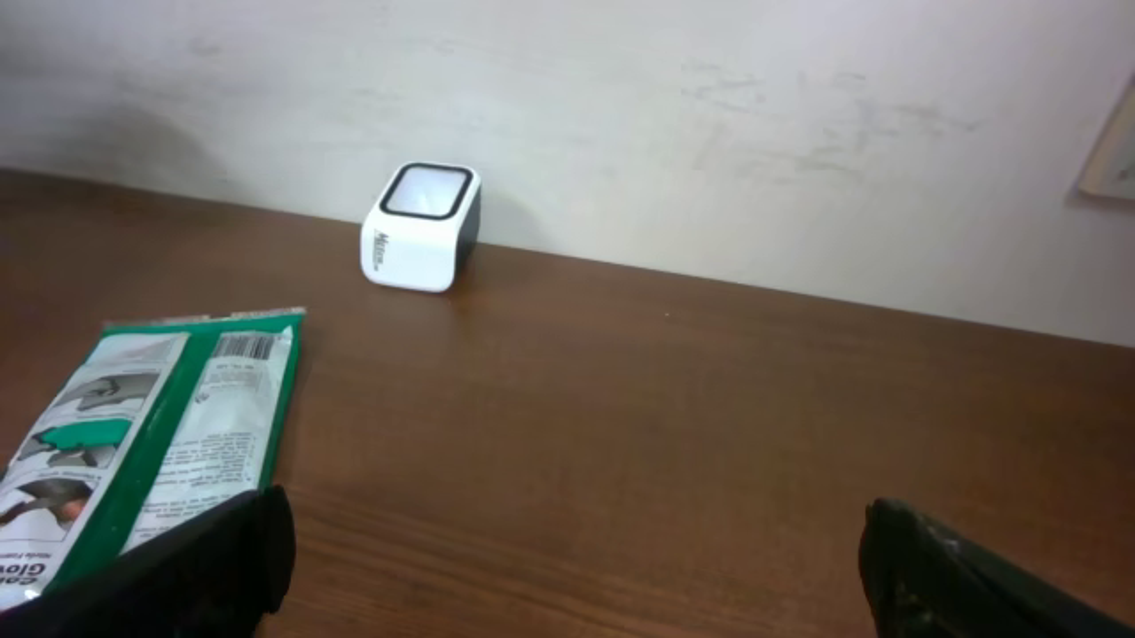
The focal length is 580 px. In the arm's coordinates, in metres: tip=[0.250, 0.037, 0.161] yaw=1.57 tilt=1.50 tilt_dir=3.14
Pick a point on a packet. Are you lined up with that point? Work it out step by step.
Packet: pixel (151, 442)
Where the gripper would land, going straight down: below the image
Error right in the image ≈ -0.219 m
Error up in the image ≈ 0.176 m
Image right, in the arm's axes = (cos(yaw), sin(yaw)) = (cos(1.57), sin(1.57)) = (0.001, 1.000)
Image up, in the arm's axes = (-sin(yaw), cos(yaw)) = (-1.000, 0.001)
Move = error right × image right + error up × image up = -0.219 × (0.001, 1.000) + 0.176 × (-1.000, 0.001) = (-0.176, -0.219) m
Target = tip + move = (0.250, 0.037) + (-0.176, -0.219) = (0.074, -0.182) m
Distance to move = √((-0.176)² + (-0.219)²) = 0.281 m
Lined up (within 0.02 m)? 0.281 ≥ 0.02, so no
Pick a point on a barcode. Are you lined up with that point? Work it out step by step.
Barcode: pixel (250, 346)
Where the gripper would land, going straight down: below the image
Error right in the image ≈ -0.214 m
Error up in the image ≈ 0.279 m
Image right, in the arm's axes = (cos(yaw), sin(yaw)) = (cos(1.57), sin(1.57)) = (0.001, 1.000)
Image up, in the arm's axes = (-sin(yaw), cos(yaw)) = (-1.000, 0.001)
Move = error right × image right + error up × image up = -0.214 × (0.001, 1.000) + 0.279 × (-1.000, 0.001) = (-0.279, -0.214) m
Target = tip + move = (0.250, 0.037) + (-0.279, -0.214) = (-0.029, -0.177) m
Distance to move = √((-0.279)² + (-0.214)²) = 0.352 m
Lined up (within 0.02 m)? 0.352 ≥ 0.02, so no
